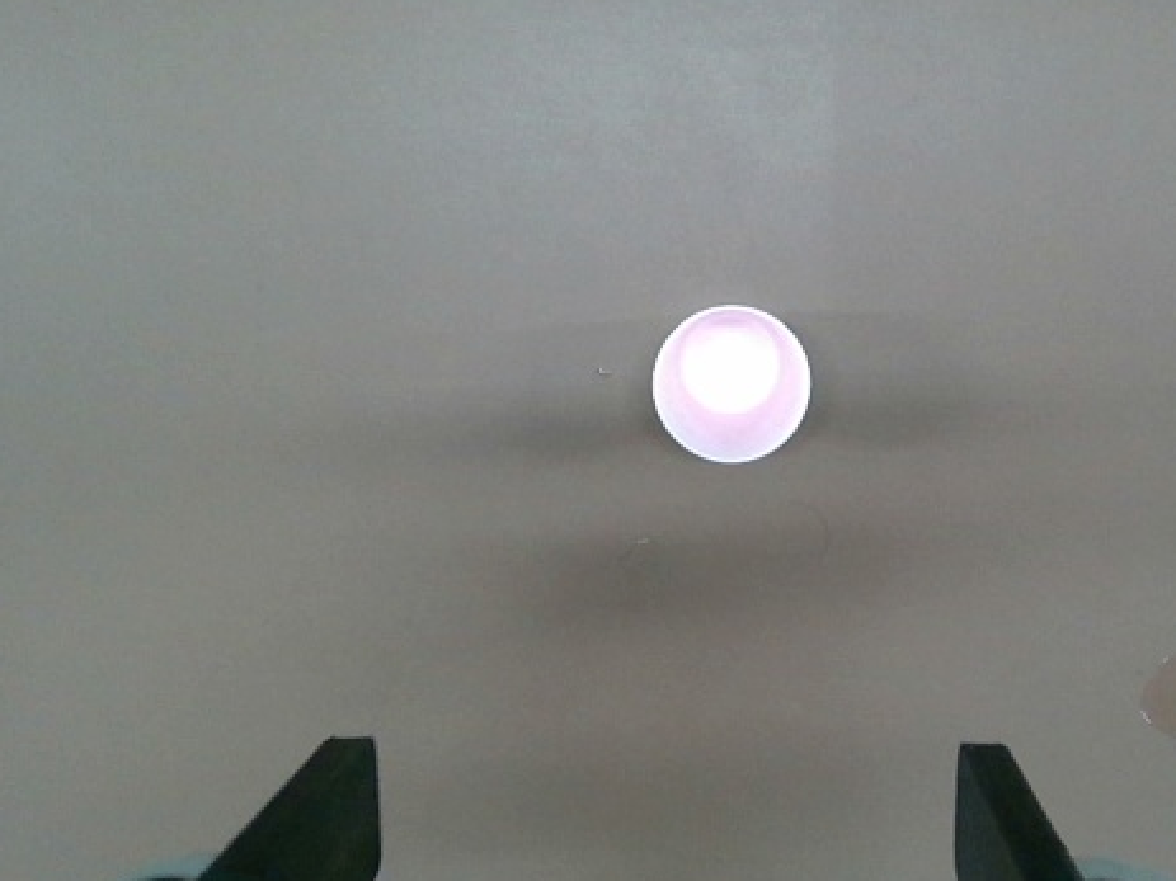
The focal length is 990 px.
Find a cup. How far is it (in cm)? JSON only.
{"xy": [735, 384], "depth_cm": 54.8}
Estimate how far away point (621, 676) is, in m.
0.584
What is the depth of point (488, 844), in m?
0.600
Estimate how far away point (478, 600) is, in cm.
57.3
